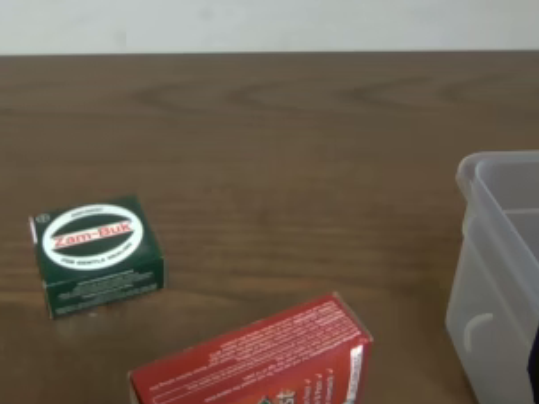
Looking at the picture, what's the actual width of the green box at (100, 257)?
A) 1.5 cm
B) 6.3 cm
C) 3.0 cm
B

